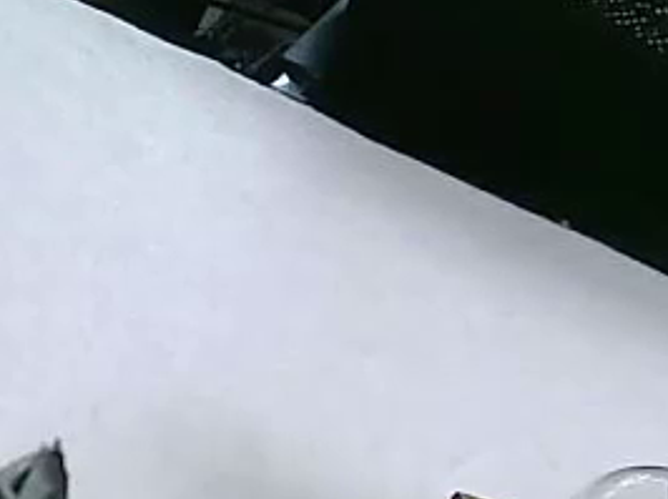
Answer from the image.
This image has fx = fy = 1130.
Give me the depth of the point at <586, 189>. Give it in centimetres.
It's roughly 70.3 centimetres from the lens.
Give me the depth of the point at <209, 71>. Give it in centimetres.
It's roughly 54.0 centimetres from the lens.
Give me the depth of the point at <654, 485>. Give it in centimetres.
It's roughly 24.4 centimetres from the lens.
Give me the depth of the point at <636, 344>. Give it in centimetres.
It's roughly 49.5 centimetres from the lens.
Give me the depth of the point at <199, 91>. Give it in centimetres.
It's roughly 52.3 centimetres from the lens.
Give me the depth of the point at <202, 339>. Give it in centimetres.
It's roughly 39.4 centimetres from the lens.
